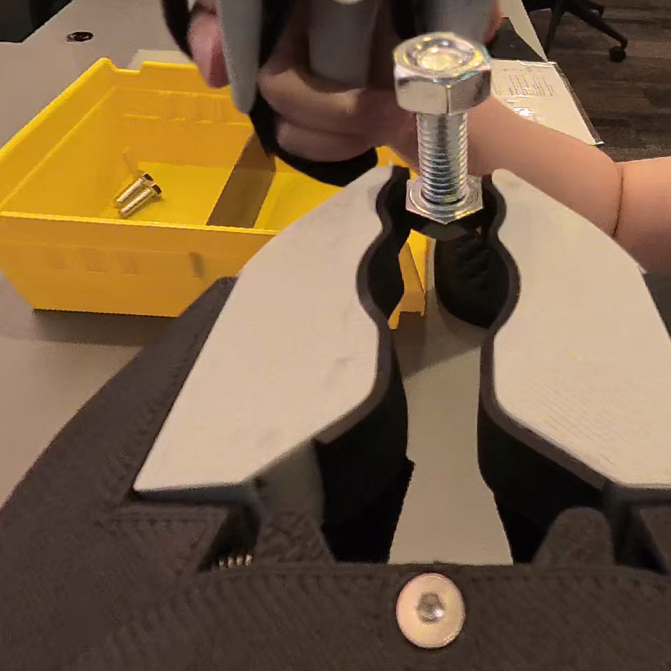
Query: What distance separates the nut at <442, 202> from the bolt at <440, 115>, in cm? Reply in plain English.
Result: The vector from the nut at <442, 202> to the bolt at <440, 115> has a length of 2.2 cm.
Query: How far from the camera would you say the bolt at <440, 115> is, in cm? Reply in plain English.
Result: The distance from the camera to the bolt at <440, 115> is 9.3 cm.
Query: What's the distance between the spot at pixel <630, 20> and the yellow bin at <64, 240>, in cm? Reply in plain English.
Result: The spot at pixel <630, 20> and the yellow bin at <64, 240> are 299.1 cm apart.
